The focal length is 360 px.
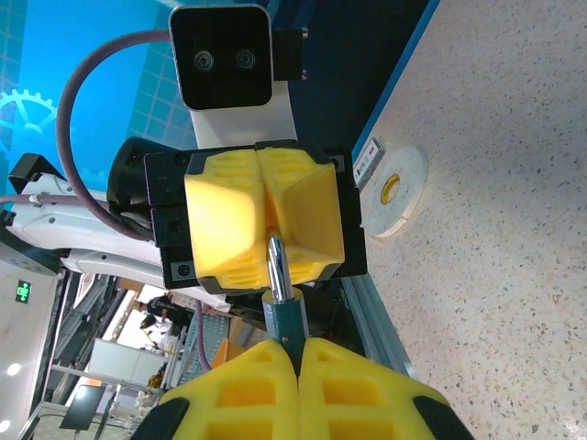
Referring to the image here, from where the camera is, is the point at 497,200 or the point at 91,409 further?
the point at 91,409

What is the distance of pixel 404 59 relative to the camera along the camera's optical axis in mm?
618

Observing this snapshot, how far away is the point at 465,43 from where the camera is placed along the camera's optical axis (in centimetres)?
43.2

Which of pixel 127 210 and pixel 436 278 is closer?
pixel 127 210

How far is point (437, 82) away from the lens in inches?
18.25

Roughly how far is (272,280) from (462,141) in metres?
0.34

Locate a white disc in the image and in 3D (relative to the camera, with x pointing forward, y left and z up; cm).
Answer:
(396, 190), at (45.3, -12.9, 4.2)

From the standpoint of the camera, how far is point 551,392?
0.672 feet

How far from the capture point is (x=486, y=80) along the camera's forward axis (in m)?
0.37

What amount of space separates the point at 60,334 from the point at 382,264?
4.37 metres

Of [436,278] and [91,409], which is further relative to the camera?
[91,409]

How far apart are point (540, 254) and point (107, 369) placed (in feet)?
14.39

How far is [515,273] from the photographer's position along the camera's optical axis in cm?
25.5

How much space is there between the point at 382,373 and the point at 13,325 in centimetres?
445.9

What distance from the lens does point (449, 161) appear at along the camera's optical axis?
37.8cm

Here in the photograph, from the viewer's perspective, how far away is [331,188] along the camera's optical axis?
11.7 centimetres

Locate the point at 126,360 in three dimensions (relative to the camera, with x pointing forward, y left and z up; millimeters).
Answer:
(3846, 1821, -1480)

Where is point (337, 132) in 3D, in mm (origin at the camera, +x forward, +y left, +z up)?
(705, -83, 179)
